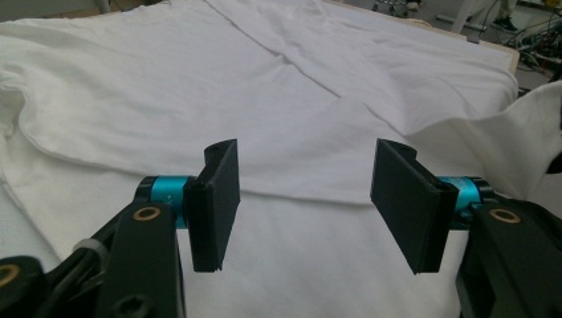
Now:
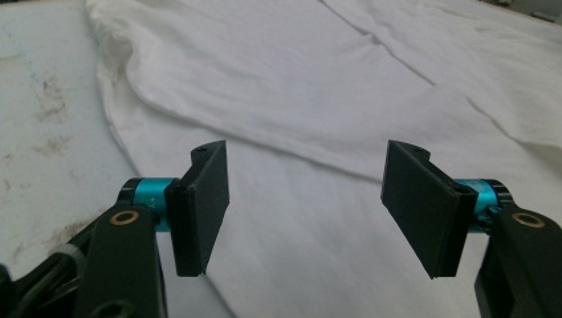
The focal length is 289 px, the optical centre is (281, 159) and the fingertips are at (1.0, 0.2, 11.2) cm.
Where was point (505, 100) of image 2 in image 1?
[399, 103]
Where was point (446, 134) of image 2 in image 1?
[348, 143]
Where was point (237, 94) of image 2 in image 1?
[149, 131]
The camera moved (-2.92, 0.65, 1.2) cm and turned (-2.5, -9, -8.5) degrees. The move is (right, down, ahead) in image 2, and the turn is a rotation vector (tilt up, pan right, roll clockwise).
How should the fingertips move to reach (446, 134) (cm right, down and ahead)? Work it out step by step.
In image 1: (348, 143)
Lens distortion: small
Corrected for the turn = (348, 143) rotated by (2.5, 9, 8.5) degrees = (401, 143)
Parallax in x = 401 − 446 = -45 px
Pixels from centre = 401 − 281 = 120 px
Depth = (focal length × move right − pixels from centre × move ahead) / parallax = (289 × (-2.92) − 120 × 1.2) / (-45) = (-843.88 − 144) / (-45) = -987.88 / (-45) = 22.0 cm
Right of the camera = (x − centre x) × depth / focal length = (446 − 281) × 22.0 / 289 = 12.6 cm
Down from the camera = (y − centre y) × depth / focal length = (134 − 159) × 22.0 / 289 = -1.9 cm
Offset = (right, down, depth) − fingertips = (12.6, -1.9, 22.0) − (1.0, 0.2, 11.2) = (11.6, -2.1, 10.8) cm
Between the fingers? no
